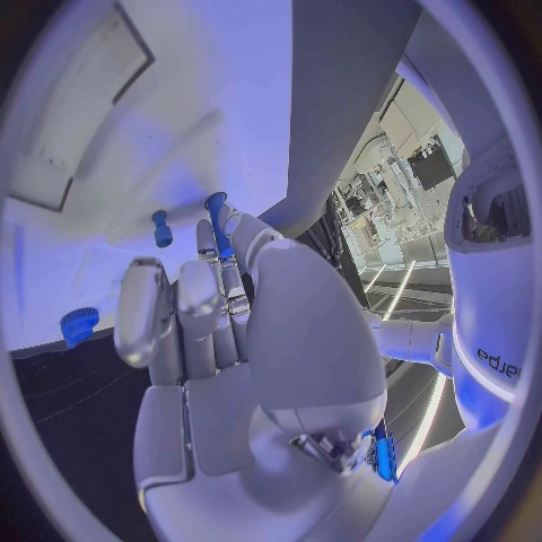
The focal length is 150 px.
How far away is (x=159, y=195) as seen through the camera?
3.39 inches

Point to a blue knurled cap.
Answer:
(76, 325)

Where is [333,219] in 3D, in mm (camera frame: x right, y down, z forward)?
(294, -177, 614)

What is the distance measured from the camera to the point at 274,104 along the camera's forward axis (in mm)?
82

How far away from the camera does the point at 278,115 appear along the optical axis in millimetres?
92

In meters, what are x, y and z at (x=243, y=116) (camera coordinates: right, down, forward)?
(-0.015, -0.079, 0.079)

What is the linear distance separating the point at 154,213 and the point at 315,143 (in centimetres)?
17.3

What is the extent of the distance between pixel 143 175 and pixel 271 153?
106 millimetres

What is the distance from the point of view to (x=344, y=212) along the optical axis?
9.732 ft

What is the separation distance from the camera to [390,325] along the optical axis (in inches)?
12.98

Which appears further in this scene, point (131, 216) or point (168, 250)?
point (168, 250)

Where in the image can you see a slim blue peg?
(217, 224)

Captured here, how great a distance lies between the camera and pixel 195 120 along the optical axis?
6.3cm

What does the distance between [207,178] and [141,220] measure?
0.057 m

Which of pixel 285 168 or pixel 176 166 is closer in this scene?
pixel 176 166

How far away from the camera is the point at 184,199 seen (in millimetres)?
105

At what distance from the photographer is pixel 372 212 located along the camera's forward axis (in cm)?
284.8

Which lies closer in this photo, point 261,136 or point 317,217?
point 261,136

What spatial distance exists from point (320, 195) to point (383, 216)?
343.0 cm
